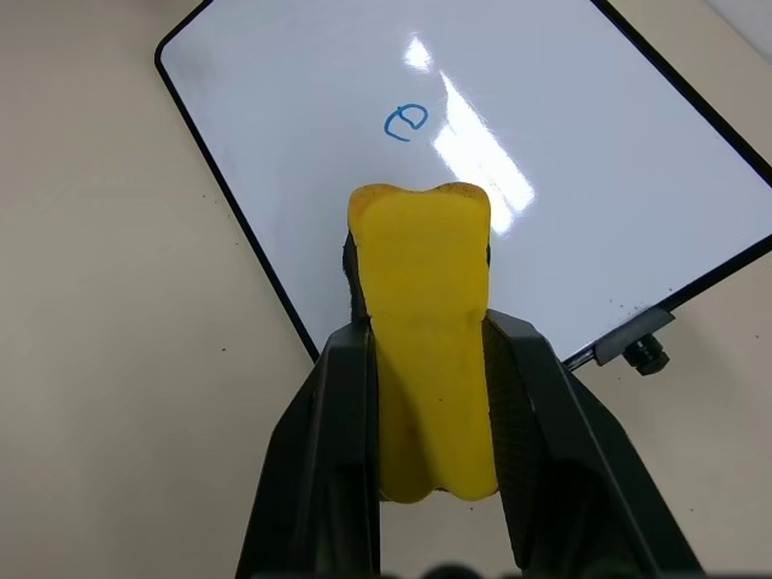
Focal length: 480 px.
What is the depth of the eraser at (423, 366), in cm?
9.6
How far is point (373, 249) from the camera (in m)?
0.099
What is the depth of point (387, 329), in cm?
9.5
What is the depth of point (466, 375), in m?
0.093
